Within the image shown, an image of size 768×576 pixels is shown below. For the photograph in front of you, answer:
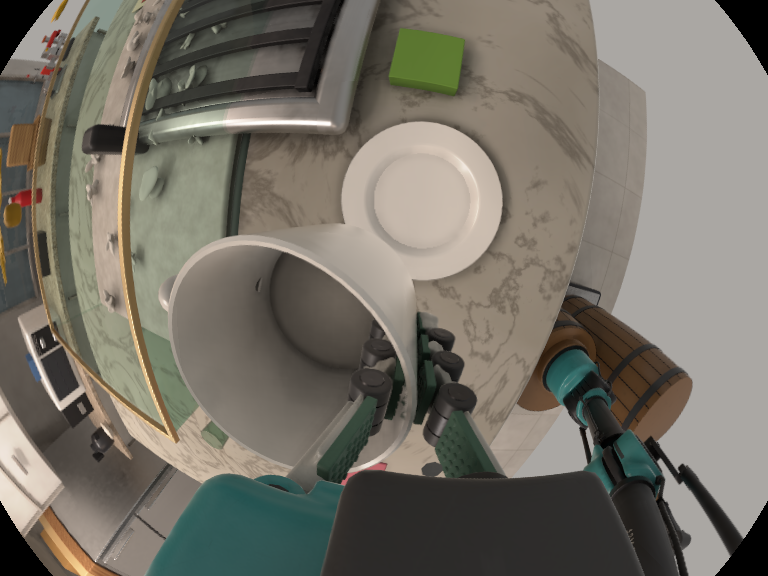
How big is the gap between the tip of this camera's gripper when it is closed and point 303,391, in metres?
0.077

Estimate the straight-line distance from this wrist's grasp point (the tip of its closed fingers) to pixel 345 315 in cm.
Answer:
4.9

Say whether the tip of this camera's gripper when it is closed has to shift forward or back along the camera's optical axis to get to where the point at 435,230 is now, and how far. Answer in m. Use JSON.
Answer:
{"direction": "forward", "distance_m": 0.274}

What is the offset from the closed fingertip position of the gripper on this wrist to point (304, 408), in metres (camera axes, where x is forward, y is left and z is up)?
(-0.003, 0.062, -0.043)

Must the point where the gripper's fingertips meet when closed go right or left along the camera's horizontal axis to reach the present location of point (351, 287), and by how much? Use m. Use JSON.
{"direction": "left", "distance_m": 0.023}

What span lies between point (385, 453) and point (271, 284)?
0.440 ft

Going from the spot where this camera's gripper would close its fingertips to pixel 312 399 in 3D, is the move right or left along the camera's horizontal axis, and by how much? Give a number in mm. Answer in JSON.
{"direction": "left", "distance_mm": 59}

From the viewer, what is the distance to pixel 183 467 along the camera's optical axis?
33.61 inches

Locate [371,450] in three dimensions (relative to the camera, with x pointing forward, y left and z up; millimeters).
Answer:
(99, 5, -70)

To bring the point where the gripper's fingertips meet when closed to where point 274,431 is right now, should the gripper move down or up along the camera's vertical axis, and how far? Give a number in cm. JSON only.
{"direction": "down", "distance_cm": 4.8}

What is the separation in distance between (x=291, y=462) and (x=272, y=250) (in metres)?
0.117

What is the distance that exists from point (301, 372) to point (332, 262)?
4.98 inches

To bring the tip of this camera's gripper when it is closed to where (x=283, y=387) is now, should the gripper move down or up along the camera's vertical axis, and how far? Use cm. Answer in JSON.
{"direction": "down", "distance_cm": 3.4}

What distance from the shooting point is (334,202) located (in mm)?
426

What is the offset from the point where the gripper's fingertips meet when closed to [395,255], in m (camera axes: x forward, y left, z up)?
(0.004, 0.008, 0.048)

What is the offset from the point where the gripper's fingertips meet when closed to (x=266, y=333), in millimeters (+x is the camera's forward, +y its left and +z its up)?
(22, 95, -2)

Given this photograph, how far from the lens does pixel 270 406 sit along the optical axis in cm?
13.3

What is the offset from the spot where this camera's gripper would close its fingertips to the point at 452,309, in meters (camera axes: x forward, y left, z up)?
(0.317, -0.109, -0.010)

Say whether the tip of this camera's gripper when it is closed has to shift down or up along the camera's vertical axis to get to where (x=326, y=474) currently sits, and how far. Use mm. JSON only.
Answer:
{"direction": "down", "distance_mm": 16}

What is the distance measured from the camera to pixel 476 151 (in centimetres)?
36.1
